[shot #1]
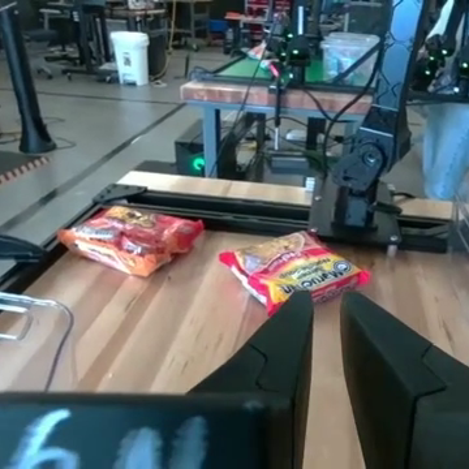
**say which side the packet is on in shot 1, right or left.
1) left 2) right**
1)

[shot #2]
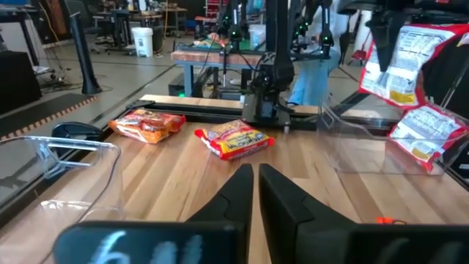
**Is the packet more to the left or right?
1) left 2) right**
1)

